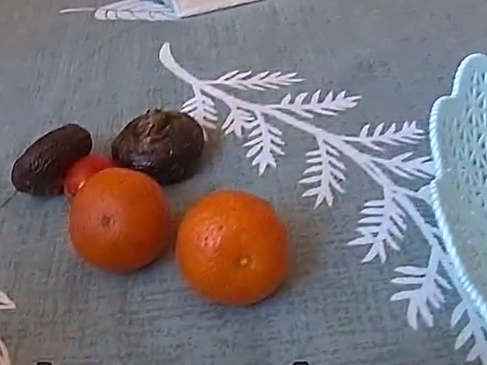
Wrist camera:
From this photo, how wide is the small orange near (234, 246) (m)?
0.038 metres

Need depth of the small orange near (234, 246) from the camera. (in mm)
174 millimetres

